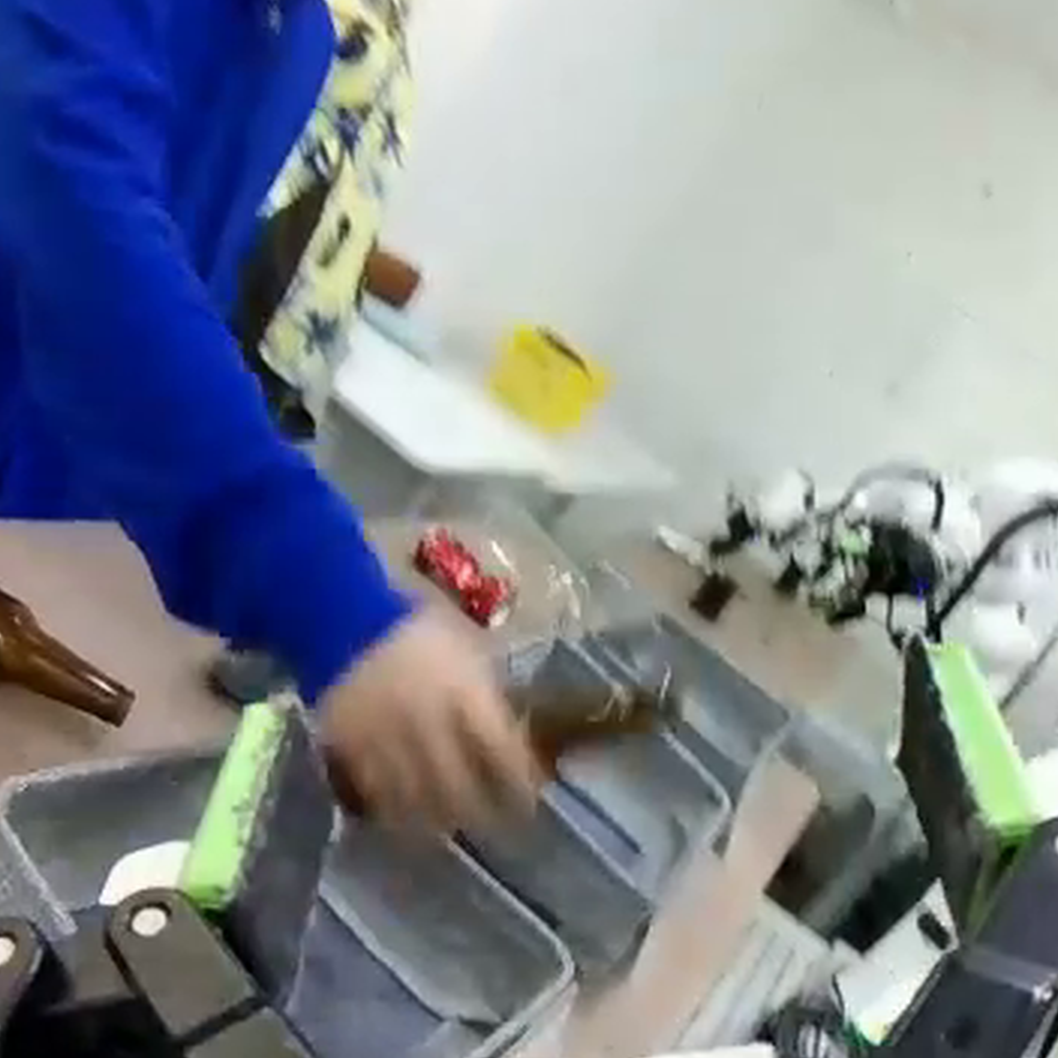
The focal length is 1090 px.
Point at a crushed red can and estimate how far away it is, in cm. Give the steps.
Pixel: (485, 593)
Endpoints: (423, 535), (506, 613)
Span in pixels = √((506 − 423)² + (613 − 535)²) = 114 px
True span ≈ 12.8 cm
Distance = focal length × true span ÷ span in pixels = 1090 × 12.8 ÷ 114 = 122.4 cm
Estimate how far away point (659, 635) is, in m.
1.305
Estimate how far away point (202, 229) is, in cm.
81.6
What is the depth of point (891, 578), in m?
1.251
